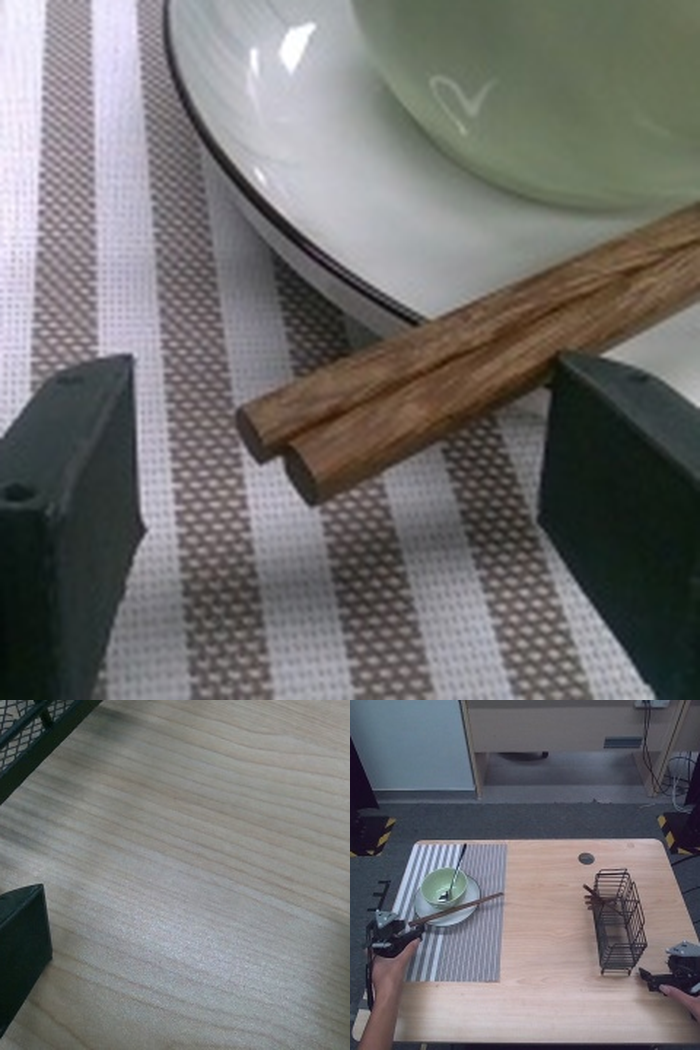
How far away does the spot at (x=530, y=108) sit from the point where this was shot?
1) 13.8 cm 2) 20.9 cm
1
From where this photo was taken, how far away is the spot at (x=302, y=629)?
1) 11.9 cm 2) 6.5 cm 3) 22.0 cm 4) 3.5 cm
1
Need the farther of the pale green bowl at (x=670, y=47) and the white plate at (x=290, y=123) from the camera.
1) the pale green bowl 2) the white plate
2
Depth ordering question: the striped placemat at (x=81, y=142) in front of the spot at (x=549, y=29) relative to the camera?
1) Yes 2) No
2
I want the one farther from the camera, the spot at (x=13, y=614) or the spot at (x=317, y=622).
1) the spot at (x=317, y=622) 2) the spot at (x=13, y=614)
1
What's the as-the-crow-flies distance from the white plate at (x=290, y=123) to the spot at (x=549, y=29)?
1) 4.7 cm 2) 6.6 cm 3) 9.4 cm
2
